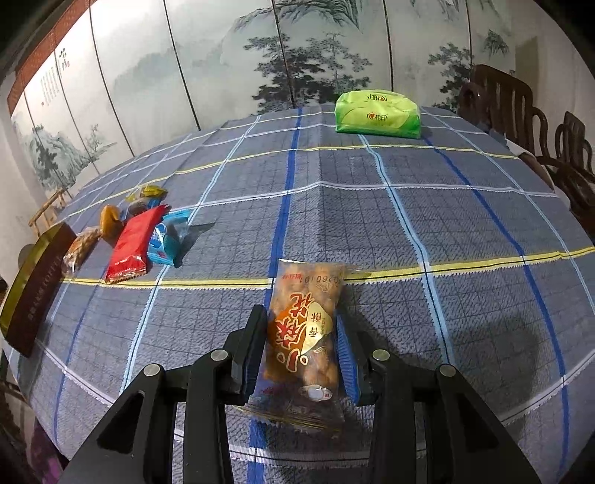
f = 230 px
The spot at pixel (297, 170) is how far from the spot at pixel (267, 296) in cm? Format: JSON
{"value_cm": 16.4}
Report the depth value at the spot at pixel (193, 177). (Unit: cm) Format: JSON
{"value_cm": 30.1}
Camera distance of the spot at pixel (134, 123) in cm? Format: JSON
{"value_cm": 88.5}
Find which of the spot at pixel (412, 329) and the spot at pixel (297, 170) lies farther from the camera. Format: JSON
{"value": "spot at pixel (297, 170)"}
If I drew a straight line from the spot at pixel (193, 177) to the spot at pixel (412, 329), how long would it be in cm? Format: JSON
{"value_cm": 32.7}
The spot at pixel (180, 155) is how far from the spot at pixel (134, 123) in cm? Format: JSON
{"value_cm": 97.5}
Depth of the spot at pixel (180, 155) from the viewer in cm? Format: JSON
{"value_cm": 40.3}
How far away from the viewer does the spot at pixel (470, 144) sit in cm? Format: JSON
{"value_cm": 27.6}
